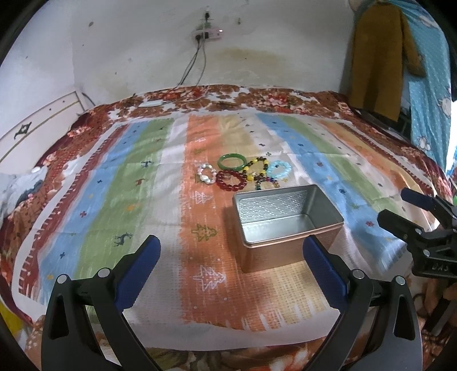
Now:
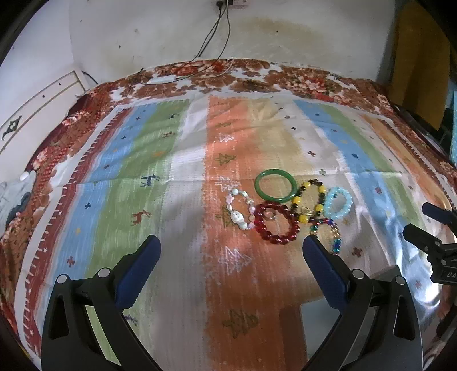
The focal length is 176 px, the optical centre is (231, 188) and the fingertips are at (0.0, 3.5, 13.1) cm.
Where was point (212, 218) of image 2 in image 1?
[188, 178]
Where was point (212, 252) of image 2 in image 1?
[186, 193]
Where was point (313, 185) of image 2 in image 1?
[260, 161]
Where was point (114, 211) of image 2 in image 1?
[121, 181]
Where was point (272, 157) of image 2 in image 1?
[231, 148]
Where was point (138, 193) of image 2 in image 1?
[139, 170]
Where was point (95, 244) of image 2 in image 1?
[105, 201]
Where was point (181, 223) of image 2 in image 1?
[168, 182]
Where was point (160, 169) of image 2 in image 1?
[154, 157]
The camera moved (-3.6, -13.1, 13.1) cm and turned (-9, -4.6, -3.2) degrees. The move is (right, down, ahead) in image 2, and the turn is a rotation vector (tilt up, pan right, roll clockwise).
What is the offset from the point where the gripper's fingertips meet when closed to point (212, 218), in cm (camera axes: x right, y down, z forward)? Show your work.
Match in image 1: (188, 178)
Lens distortion: small
With the camera's turn undone = (188, 178) rotated by (9, 4.6, 3.2) degrees = (203, 148)
Parallax in y = 148 - 218 = -70 px
Pixels from centre = 148 - 188 = -40 px
Depth = (focal length · move down - pixels from centre · move ahead) / parallax = (176 · (-13.1) - (-40) · 13.1) / (-70) = (-2305.6 - (-524)) / (-70) = -1781.6 / (-70) = 25.5 cm
Right of the camera = (x - centre x) · depth / focal length = (212 - 231) · 25.5 / 176 = -2.8 cm
Down from the camera = (y - centre y) · depth / focal length = (218 - 188) · 25.5 / 176 = 4.3 cm
Offset = (right, down, depth) - fingertips = (-2.8, 4.3, 25.5) - (0.0, 3.5, 13.1) = (-2.8, 0.8, 12.4) cm
Between the fingers? no
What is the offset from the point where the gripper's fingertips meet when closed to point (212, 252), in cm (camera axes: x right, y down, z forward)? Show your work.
Match in image 1: (186, 193)
Lens distortion: small
With the camera's turn undone = (186, 193) rotated by (9, 4.6, 3.2) degrees = (201, 163)
Parallax in y = 163 - 252 = -89 px
Pixels from centre = 163 - 188 = -25 px
Depth = (focal length · move down - pixels from centre · move ahead) / parallax = (176 · (-13.1) - (-25) · 13.1) / (-89) = (-2305.6 - (-327.5)) / (-89) = -1978.1 / (-89) = 22.2 cm
Right of the camera ≈ -2.6 cm
Down from the camera ≈ 8.5 cm
Offset = (right, down, depth) - fingertips = (-2.6, 8.5, 22.2) - (0.0, 3.5, 13.1) = (-2.6, 5.0, 9.1) cm
Between the fingers? no
